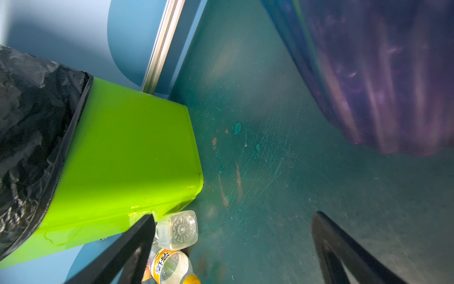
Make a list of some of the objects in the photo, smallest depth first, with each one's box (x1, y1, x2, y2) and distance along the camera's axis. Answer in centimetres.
lime green trash bin: [0, 78, 203, 269], 26.9 cm
clear plastic container: [156, 210, 198, 251], 30.0 cm
clear plastic bottle: [149, 236, 200, 284], 31.4 cm

